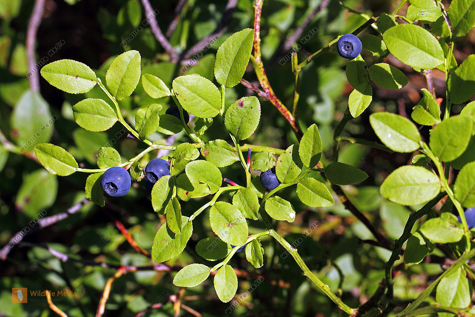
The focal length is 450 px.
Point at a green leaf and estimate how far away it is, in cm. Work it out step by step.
Location: (410, 186)
Edge pixels: (380, 188), (440, 183)
Span in pixels = sqrt((440 - 380)**2 + (188 - 183)**2) = 60 px
Physical span ~ 1.5 cm
Depth = focal length * physical span / span in pixels = 450 * 1.5 / 60 = 11.2 cm
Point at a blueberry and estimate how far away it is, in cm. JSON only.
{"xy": [116, 181], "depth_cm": 13.7}
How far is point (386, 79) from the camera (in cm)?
13.8
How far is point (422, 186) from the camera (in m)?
0.111
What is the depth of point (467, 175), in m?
0.112
